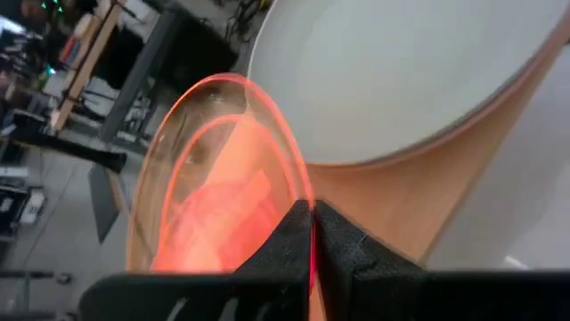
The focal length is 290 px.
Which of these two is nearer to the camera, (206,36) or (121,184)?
(206,36)

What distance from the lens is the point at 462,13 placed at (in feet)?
0.539

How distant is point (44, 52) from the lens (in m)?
2.329

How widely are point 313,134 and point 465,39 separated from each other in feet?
0.348

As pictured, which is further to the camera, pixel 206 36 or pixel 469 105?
pixel 206 36

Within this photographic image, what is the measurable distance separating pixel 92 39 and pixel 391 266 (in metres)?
2.622

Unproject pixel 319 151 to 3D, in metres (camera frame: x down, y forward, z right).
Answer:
(-0.009, 0.198, 0.022)

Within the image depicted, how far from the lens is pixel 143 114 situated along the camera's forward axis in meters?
2.748

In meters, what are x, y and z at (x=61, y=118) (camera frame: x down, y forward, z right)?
(-0.347, 2.179, -1.720)

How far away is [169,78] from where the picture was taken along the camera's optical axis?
2.323 m

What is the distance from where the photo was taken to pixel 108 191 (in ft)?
9.966

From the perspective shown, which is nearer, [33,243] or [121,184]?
[121,184]

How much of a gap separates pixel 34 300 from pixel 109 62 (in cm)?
241.8

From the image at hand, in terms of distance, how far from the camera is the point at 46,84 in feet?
7.809

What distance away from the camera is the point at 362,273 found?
0.057 meters

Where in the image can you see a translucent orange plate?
[214,177]

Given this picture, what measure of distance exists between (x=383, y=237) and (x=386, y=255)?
0.100m

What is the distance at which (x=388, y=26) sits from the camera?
0.196 meters
